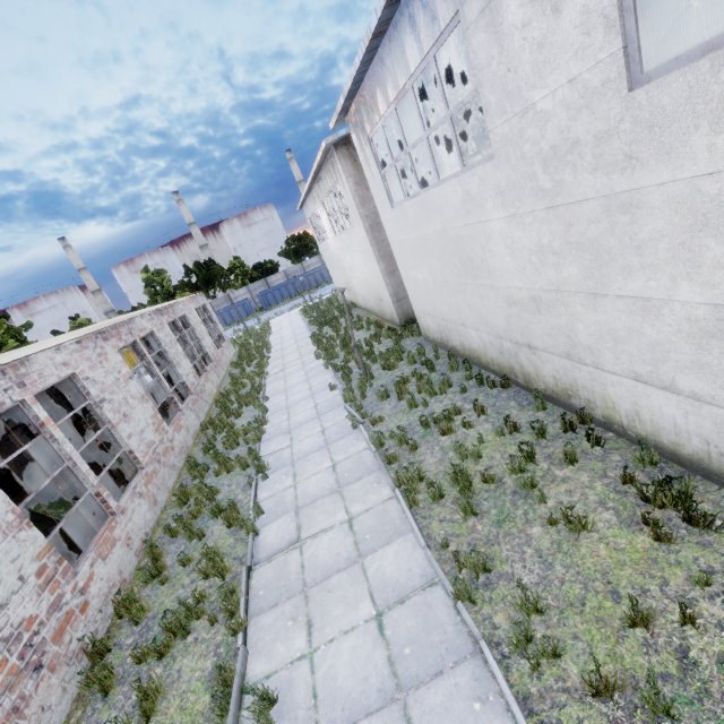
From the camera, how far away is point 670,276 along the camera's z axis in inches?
164

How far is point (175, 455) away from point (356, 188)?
12.1 meters

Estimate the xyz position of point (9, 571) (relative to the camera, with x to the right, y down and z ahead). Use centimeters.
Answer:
(-543, 323, 558)

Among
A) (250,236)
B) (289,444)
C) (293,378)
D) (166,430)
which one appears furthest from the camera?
(250,236)

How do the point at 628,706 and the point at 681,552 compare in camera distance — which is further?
the point at 681,552

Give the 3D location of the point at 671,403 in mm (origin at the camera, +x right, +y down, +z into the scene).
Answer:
(4187, 559, 4898)

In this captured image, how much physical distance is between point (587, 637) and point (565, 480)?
2.34 meters

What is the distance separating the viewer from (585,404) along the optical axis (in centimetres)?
652

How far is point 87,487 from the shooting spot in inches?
316

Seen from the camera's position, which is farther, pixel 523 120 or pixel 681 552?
pixel 523 120

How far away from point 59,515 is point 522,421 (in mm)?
10114

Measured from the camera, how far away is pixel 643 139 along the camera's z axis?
3801 millimetres

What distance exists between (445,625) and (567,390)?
467cm

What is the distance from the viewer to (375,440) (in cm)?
856

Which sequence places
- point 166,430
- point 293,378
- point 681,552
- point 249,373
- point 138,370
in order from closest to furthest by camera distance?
point 681,552, point 166,430, point 293,378, point 249,373, point 138,370

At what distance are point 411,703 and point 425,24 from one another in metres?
9.71

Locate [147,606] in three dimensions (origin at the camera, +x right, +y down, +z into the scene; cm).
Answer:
(-395, 451, 666)

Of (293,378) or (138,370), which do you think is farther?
(138,370)

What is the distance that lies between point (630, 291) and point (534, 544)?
3.65m

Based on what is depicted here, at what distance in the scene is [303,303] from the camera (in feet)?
125

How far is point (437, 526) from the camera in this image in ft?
19.5

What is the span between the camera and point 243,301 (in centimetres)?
4688

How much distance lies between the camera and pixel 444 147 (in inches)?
485
